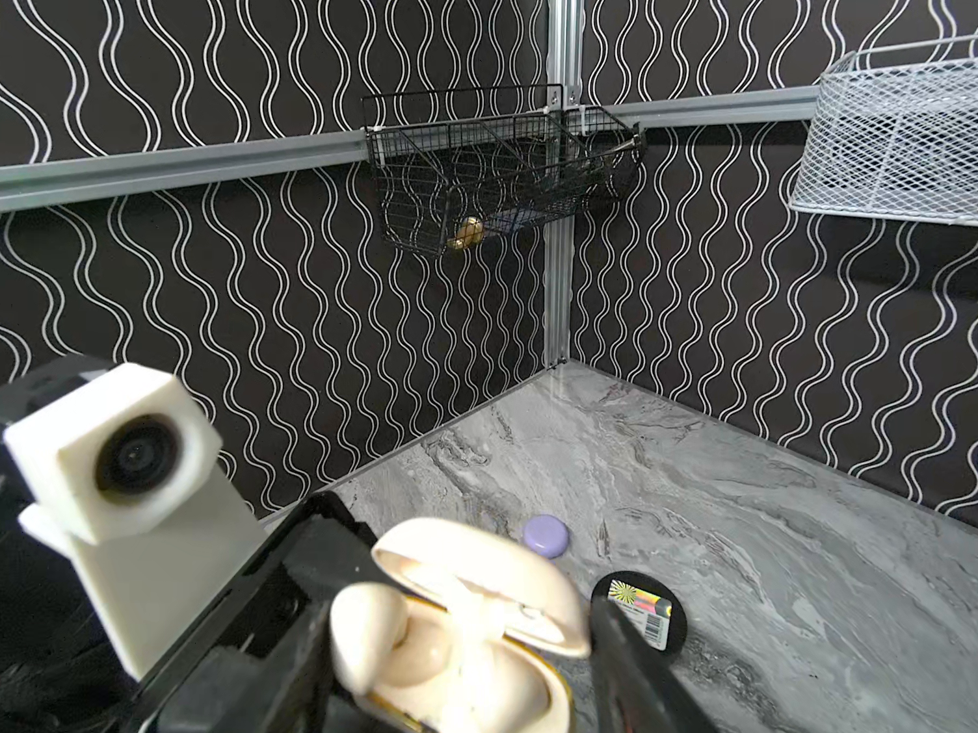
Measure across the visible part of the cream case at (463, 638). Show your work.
Physical size ≈ 4.7 cm
Edges: (365, 583), (572, 700)
Size in pixels = √((572 - 365)² + (700 - 583)²) = 238 px
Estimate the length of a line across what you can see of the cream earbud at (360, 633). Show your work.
Physical size ≈ 1.4 cm
Edges: (330, 614), (390, 651)
Size in pixels = √((390 - 330)² + (651 - 614)²) = 70 px
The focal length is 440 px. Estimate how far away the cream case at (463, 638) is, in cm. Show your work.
Depth = focal length × physical size / size in pixels = 440 × 4.7 / 238 = 8.7 cm
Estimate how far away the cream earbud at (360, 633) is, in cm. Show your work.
Depth = focal length × physical size / size in pixels = 440 × 1.4 / 70 = 8.8 cm
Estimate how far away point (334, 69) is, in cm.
49.1
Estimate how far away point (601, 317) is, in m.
0.818
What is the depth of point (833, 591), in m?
0.428
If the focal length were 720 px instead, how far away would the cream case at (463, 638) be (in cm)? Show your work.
Depth = focal length × physical size / size in pixels = 720 × 4.7 / 238 = 14.2 cm
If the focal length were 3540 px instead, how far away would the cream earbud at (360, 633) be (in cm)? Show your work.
Depth = focal length × physical size / size in pixels = 3540 × 1.4 / 70 = 70.8 cm
